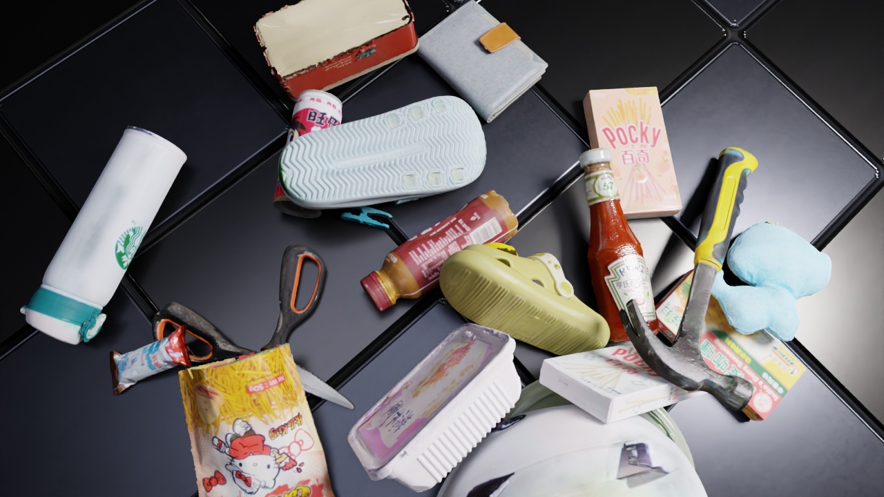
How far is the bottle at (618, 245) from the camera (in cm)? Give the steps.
Edges: (581, 154), (628, 339)
Physical span across the line of sight: about 20.4 cm
Span in the image = sqrt((628 - 581)^2 + (339 - 154)^2) = 191 px
Focal length: about 630 px
Distance = focal length * physical span / span in the image = 630 * 20.4 / 191 = 67.3 cm
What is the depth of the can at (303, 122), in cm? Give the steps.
Edges: (321, 90), (294, 216)
Physical span across the line of sight: about 14.2 cm
Span in the image = sqrt((321 - 294)^2 + (216 - 90)^2) = 129 px
Distance = focal length * physical span / span in the image = 630 * 14.2 / 129 = 69.3 cm
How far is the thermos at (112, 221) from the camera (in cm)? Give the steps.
Edges: (165, 139), (50, 337)
Physical span across the line of sight: about 23.6 cm
Span in the image = sqrt((165 - 50)^2 + (337 - 139)^2) = 229 px
Distance = focal length * physical span / span in the image = 630 * 23.6 / 229 = 64.9 cm
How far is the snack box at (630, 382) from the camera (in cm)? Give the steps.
Edges: (539, 375), (703, 393)
Physical span across the line of sight: about 15.8 cm
Span in the image = sqrt((703 - 539)^2 + (393 - 375)^2) = 165 px
Distance = focal length * physical span / span in the image = 630 * 15.8 / 165 = 60.3 cm
